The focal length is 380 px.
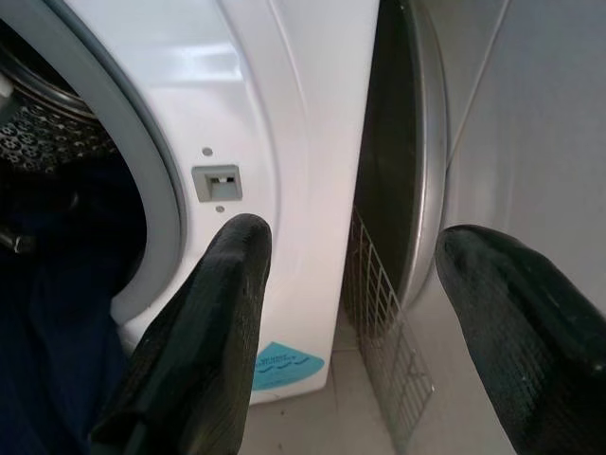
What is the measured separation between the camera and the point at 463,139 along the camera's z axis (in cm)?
31.3

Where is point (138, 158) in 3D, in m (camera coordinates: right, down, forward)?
(-0.093, -0.036, 0.220)

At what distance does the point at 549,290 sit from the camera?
2.49 inches

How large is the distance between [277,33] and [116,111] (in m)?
0.09

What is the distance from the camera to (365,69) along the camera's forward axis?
188 mm

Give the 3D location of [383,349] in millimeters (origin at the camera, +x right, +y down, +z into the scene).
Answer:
(117, 178, 531)

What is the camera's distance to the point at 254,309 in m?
0.08

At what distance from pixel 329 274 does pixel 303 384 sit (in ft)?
0.91

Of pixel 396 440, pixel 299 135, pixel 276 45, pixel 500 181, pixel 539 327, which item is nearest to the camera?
pixel 539 327

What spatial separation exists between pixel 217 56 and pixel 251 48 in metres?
0.02

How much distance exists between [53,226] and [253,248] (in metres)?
0.34

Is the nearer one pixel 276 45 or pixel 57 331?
pixel 276 45

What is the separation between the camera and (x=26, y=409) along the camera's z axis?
0.28m

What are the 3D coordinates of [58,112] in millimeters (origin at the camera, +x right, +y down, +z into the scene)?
(-276, -125, 435)

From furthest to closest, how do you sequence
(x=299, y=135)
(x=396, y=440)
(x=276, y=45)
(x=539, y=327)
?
1. (x=396, y=440)
2. (x=299, y=135)
3. (x=276, y=45)
4. (x=539, y=327)

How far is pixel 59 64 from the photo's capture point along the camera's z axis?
0.18m

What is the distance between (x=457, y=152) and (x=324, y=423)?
1.452 ft

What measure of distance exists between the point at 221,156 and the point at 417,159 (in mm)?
166

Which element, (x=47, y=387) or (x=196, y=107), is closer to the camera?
(x=196, y=107)

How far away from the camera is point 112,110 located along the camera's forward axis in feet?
0.65

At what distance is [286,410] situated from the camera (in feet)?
1.88

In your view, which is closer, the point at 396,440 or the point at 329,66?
the point at 329,66

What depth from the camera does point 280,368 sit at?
450 millimetres
